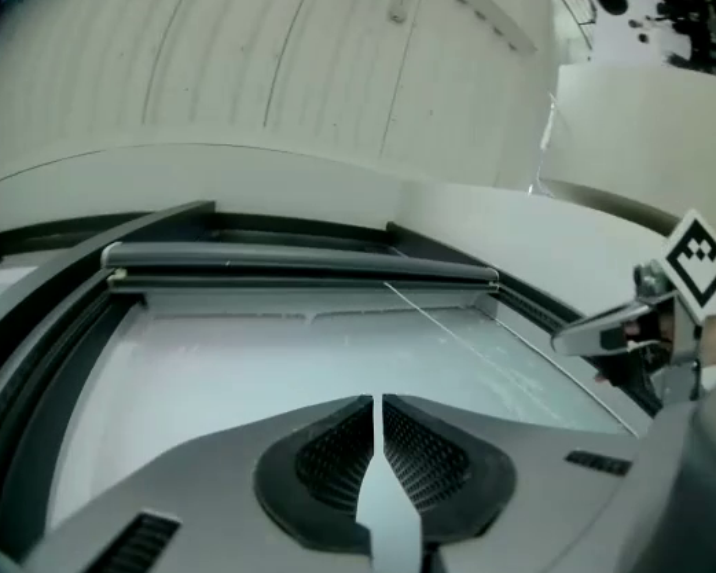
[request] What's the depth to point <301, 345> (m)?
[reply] ~0.287 m
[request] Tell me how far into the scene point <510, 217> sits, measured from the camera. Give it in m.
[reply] ~0.529 m
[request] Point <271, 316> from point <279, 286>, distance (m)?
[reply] ~0.073 m
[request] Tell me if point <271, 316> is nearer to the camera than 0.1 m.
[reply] no
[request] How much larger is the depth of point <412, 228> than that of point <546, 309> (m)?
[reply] ~0.645 m
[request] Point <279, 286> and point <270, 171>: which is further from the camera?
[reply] point <270, 171>
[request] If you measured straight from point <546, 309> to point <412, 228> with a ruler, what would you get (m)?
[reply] ~0.753 m
